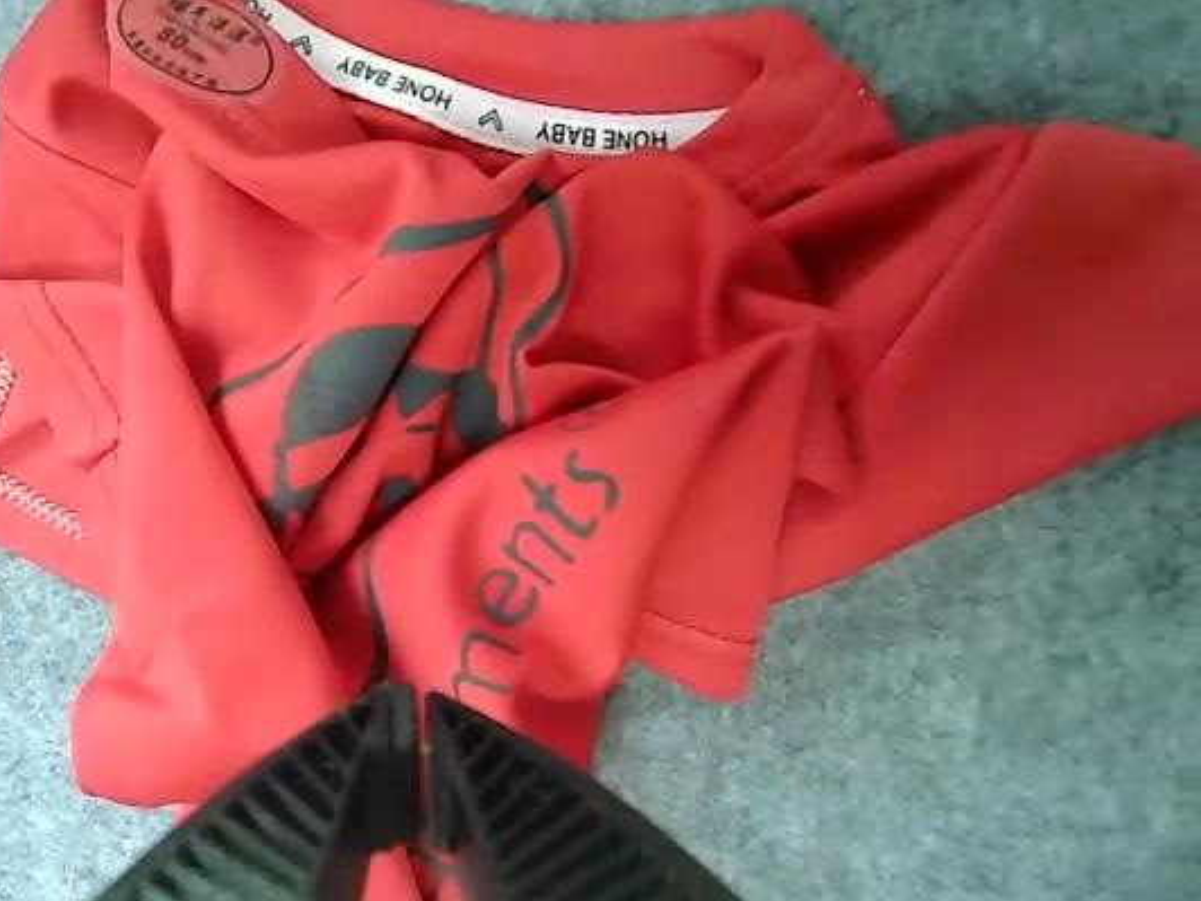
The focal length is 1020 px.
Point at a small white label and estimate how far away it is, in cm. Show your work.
Position in the image: (520, 127)
Edges: (294, 51), (680, 146)
Size in pixels = sqrt((680 - 294)^2 + (146 - 51)^2) = 398 px
Actual size ≈ 8.0 cm
Depth = focal length * actual size / size in pixels = 1020 * 8.0 / 398 = 20.5 cm
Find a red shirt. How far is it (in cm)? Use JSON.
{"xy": [470, 353], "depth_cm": 20.2}
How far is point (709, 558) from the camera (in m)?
0.186
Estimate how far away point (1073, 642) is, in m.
0.213
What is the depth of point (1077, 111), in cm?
19.2
